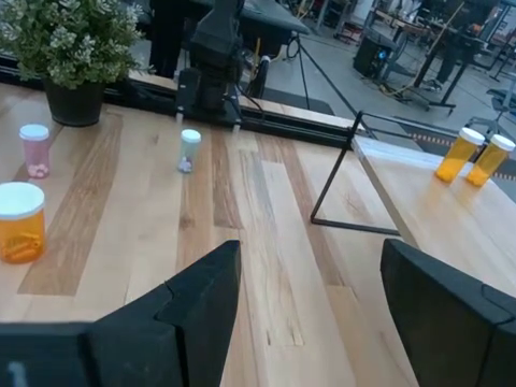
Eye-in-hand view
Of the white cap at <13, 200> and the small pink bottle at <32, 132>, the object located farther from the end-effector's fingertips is the small pink bottle.
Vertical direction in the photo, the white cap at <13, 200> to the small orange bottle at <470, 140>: up.
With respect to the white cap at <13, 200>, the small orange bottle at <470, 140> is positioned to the right in the frame.
